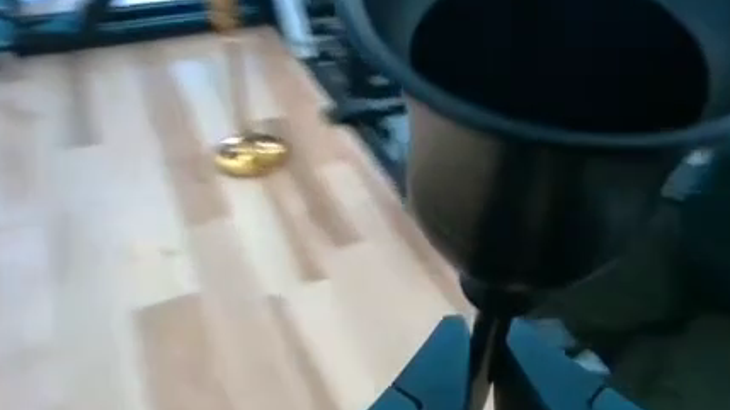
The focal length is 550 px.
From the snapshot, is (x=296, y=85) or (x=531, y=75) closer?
(x=531, y=75)

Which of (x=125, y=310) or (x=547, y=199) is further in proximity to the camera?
(x=125, y=310)

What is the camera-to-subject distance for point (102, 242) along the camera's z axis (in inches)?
18.32

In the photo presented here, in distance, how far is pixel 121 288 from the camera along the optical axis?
427 millimetres

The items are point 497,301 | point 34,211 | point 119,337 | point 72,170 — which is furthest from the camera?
point 72,170

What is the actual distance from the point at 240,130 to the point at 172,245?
0.174m

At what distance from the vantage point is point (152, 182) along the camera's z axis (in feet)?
1.723

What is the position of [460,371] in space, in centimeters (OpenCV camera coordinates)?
(1.4, 2.4, 7.8)

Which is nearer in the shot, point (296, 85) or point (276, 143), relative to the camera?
point (276, 143)

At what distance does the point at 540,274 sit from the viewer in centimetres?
7.4

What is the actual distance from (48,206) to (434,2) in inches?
19.67

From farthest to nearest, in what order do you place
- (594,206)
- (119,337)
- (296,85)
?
(296,85) > (119,337) > (594,206)

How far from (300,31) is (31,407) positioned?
522 millimetres

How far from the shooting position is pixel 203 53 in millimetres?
729

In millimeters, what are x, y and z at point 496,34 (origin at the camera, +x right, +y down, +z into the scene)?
(21, -28, 90)

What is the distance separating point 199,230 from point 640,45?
433 mm

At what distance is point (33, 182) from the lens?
1.721 feet

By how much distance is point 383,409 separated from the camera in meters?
0.068

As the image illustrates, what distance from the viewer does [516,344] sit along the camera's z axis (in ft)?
0.283

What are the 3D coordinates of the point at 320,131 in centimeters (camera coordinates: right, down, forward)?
(-4.4, -7.5, 59.3)

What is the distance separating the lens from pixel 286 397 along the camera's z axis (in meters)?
0.351

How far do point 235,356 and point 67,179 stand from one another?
0.868 ft

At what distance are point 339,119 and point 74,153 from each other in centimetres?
25.4
